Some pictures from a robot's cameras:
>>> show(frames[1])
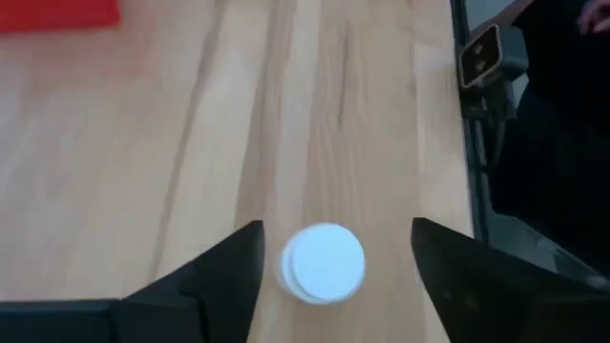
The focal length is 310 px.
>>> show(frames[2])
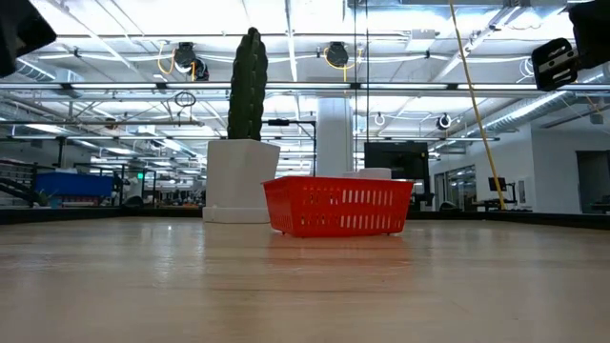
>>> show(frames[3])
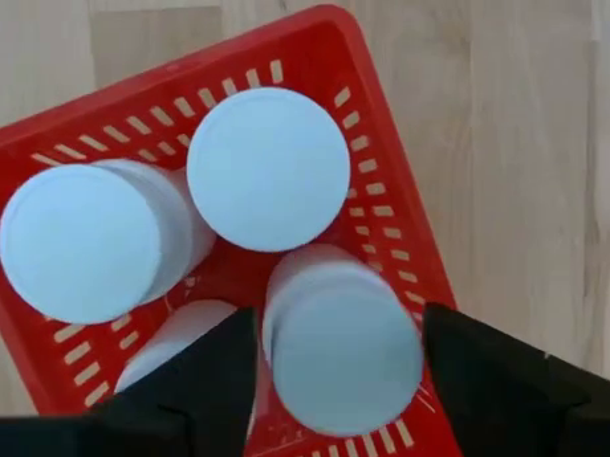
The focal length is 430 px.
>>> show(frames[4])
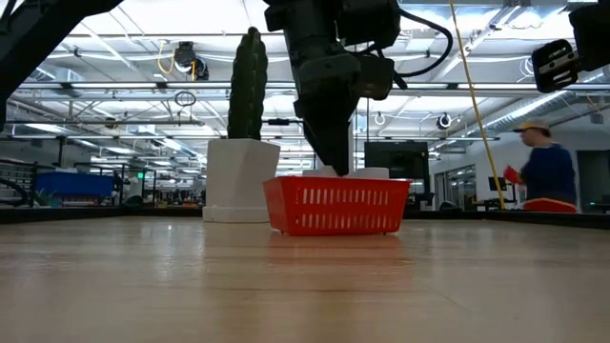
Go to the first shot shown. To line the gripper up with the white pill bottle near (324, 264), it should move 0.2cm left and 4.0cm down.
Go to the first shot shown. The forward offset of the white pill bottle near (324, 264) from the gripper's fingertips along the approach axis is 3.4cm.
